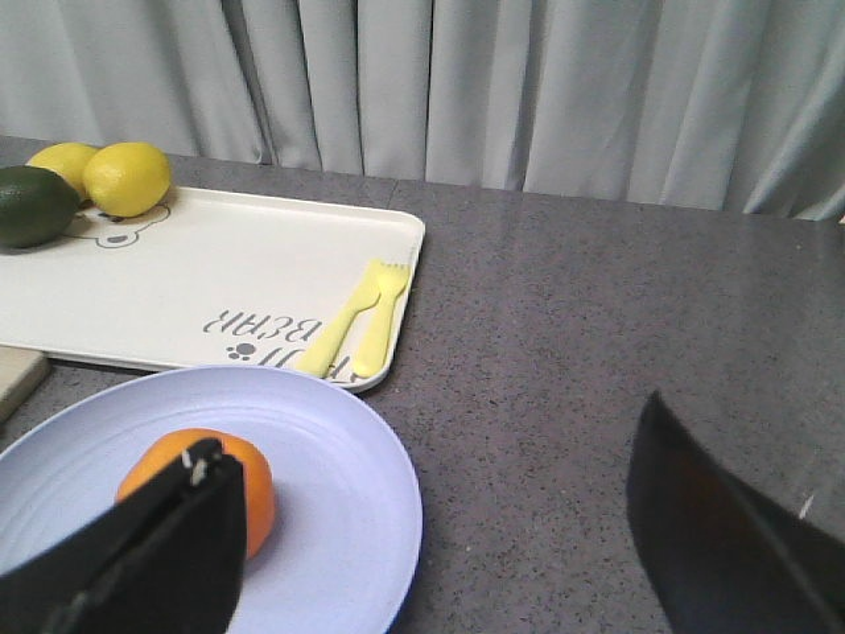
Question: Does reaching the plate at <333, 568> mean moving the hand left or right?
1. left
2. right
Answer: 1. left

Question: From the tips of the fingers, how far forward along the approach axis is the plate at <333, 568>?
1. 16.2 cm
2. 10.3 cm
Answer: 1. 16.2 cm

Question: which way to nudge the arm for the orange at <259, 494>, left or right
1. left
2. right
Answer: 1. left

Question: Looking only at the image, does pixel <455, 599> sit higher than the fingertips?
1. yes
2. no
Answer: 2. no

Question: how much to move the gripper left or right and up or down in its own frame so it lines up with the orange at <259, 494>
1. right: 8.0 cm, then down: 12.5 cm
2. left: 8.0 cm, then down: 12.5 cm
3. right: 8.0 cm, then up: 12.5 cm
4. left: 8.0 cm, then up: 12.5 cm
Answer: 2. left: 8.0 cm, then down: 12.5 cm

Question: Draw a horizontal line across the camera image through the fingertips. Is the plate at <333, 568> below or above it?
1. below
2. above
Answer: 1. below

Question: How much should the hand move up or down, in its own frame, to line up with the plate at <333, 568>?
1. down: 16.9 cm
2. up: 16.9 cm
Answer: 1. down: 16.9 cm

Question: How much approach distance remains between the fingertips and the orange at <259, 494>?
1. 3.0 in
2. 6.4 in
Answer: 2. 6.4 in

